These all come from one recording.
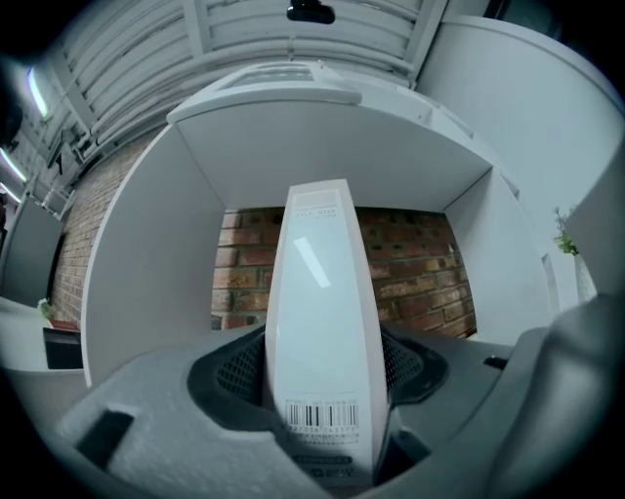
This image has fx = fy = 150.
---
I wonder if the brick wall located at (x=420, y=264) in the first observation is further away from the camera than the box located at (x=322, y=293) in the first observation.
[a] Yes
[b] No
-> a
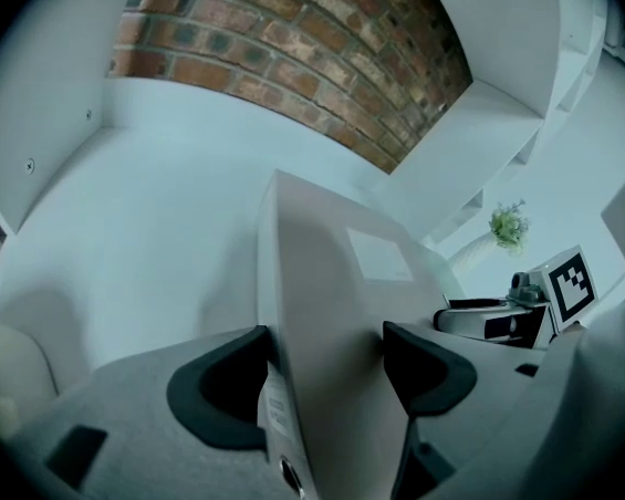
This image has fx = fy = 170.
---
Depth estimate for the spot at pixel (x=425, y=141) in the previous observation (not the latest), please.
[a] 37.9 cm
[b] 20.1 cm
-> b
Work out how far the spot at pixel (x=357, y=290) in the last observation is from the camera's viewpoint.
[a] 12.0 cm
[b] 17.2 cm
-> a
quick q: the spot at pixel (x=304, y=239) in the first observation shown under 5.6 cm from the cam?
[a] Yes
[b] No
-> b
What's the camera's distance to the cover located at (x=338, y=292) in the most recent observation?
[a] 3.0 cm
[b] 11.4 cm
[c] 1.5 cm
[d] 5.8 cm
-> b
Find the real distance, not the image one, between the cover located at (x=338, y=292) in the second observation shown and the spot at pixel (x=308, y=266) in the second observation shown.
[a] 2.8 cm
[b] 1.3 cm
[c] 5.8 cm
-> a
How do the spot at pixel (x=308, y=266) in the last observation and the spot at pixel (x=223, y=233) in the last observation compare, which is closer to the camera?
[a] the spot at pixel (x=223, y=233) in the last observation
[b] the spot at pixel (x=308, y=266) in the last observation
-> b
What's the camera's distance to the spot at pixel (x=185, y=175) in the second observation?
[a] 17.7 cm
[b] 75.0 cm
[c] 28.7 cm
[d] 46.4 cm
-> a
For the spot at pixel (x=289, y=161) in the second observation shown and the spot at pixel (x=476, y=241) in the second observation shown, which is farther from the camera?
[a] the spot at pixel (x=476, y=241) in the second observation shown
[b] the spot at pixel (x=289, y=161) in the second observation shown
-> a
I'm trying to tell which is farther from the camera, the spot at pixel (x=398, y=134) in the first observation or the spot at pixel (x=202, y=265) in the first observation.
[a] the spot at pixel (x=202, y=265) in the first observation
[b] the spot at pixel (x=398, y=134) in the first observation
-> a
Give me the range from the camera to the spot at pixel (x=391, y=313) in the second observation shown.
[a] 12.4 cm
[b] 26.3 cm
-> a
